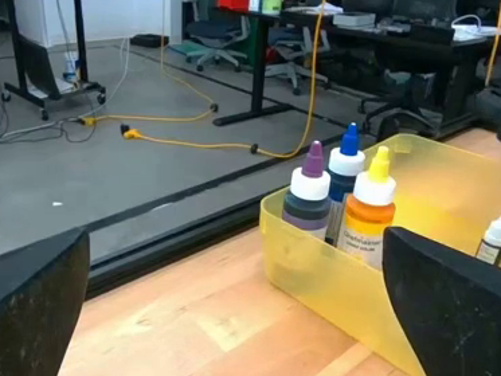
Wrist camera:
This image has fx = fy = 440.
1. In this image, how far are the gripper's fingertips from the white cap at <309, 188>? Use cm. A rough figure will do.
21 cm
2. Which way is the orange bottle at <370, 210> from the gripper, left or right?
Right
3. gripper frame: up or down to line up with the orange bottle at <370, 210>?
Down
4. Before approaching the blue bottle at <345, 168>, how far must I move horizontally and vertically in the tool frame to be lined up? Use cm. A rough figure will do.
Right by 11 cm; down by 6 cm
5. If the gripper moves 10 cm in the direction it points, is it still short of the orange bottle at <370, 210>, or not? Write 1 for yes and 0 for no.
1
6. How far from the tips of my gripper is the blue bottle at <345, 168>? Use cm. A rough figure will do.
26 cm
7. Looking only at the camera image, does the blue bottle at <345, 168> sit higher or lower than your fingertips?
Higher
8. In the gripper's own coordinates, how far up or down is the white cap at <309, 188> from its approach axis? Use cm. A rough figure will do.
Down by 6 cm
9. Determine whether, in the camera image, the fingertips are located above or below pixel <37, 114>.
Below
